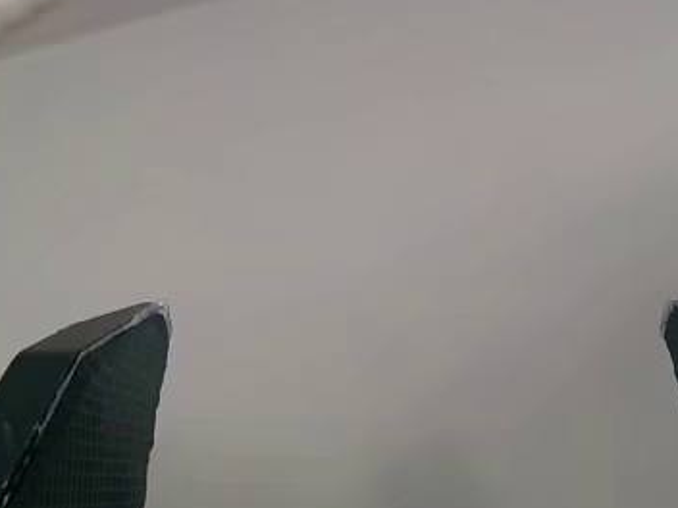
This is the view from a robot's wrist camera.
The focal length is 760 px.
1. Compute the depth of the point at x=35, y=408 in camera coordinates. (in m)
0.067
2. What's the spatial distance between the point at x=35, y=408 and the point at x=122, y=337, in m?
0.018
3. What distance separates the point at x=54, y=503 from the camera, in m?
0.065
